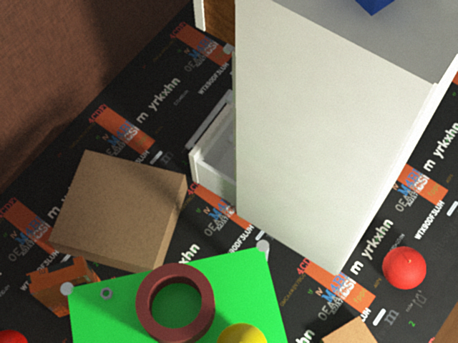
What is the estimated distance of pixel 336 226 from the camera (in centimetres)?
101.6

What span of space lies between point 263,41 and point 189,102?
671 mm

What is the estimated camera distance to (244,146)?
97.7 cm

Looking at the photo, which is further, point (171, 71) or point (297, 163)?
point (171, 71)

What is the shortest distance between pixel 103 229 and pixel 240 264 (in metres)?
0.320

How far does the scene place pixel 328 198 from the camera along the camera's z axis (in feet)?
3.114

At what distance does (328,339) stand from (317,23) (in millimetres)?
676

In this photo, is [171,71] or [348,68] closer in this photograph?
[348,68]

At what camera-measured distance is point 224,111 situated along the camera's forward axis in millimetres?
1211

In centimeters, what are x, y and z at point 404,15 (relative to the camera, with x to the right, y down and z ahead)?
(17.0, -15.2, 63.5)

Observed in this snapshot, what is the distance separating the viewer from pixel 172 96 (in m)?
1.377

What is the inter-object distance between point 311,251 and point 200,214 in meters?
0.231

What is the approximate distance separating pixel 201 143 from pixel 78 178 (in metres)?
0.246

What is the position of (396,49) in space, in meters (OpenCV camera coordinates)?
(0.159, -0.115, 0.619)

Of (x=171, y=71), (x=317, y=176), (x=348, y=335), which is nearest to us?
(x=317, y=176)

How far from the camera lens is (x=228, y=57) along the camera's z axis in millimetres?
1415

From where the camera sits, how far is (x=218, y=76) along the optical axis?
1.397 m

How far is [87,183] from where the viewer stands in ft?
4.021

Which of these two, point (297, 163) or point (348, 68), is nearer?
point (348, 68)

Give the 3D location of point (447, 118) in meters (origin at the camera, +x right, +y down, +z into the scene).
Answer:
(0.450, -0.108, 1.347)

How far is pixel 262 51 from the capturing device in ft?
2.390

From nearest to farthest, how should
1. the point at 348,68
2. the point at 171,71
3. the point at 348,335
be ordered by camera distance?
1. the point at 348,68
2. the point at 348,335
3. the point at 171,71

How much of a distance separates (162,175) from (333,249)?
34.9cm
